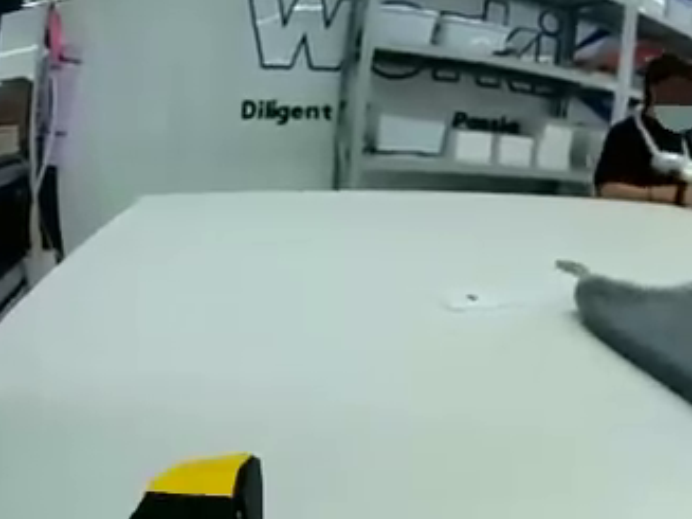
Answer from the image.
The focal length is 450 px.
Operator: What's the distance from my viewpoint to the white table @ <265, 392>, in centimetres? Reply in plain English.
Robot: It's roughly 27.8cm from the lens.
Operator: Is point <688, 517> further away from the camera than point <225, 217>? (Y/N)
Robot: N
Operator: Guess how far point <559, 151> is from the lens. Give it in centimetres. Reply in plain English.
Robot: Point <559, 151> sits about 241.6cm away.
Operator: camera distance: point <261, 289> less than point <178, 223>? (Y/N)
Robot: Y
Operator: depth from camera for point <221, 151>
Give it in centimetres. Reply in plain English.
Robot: Depth: 246.3cm.
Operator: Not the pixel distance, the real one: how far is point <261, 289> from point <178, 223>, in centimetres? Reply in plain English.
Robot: About 31.5cm.
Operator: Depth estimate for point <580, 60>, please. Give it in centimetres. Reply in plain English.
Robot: It's 262.6cm away.
